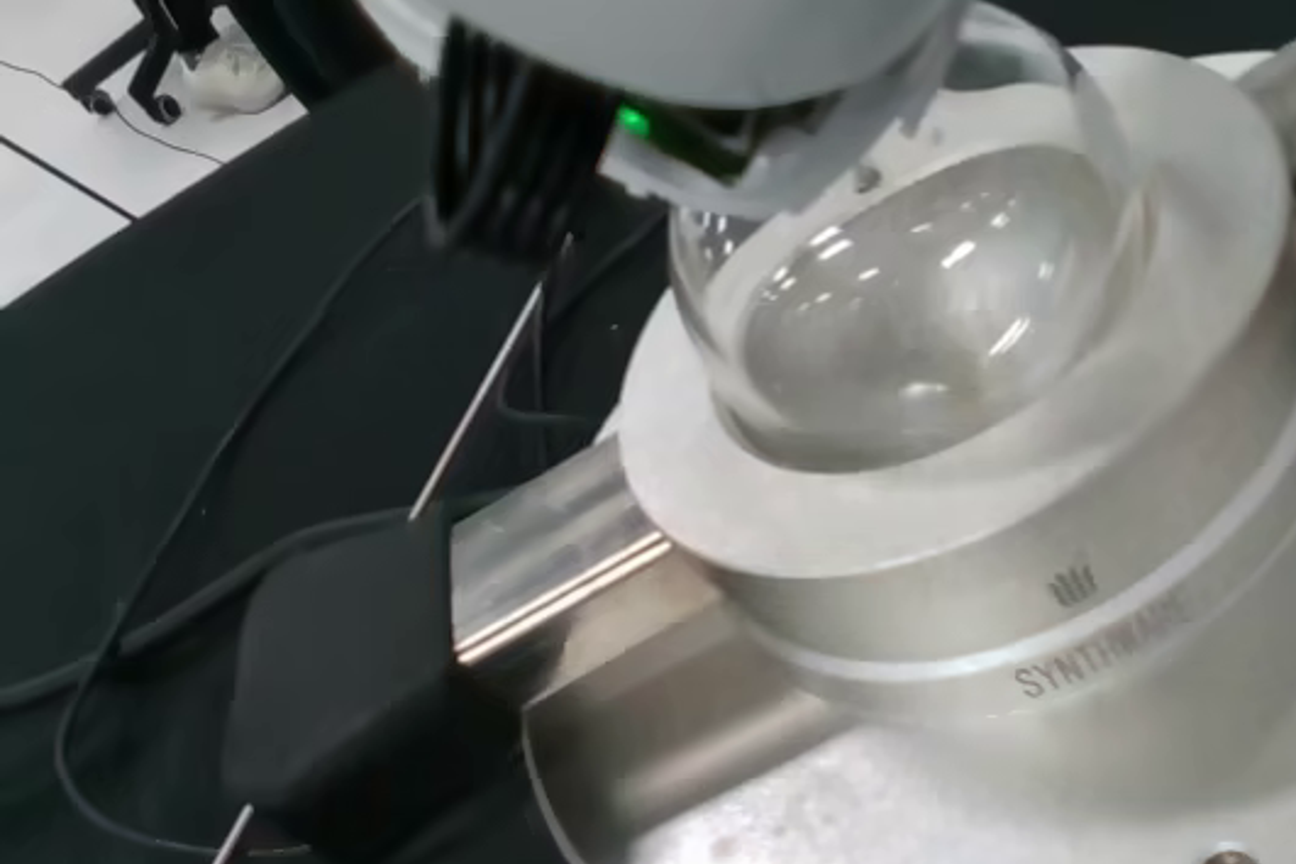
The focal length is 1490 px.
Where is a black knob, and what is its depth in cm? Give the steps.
Pixel: (345, 694)
Edges: (224, 749), (457, 663)
Span in pixels = sqrt((457 - 224)**2 + (749 - 663)**2) = 248 px
Real span ~ 3.0 cm
Depth = focal length * real span / span in pixels = 1490 * 3.0 / 248 = 18.0 cm
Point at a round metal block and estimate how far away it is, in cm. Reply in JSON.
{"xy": [1050, 560], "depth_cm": 14.4}
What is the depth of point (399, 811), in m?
0.17
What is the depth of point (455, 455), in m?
0.42
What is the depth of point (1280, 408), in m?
0.15
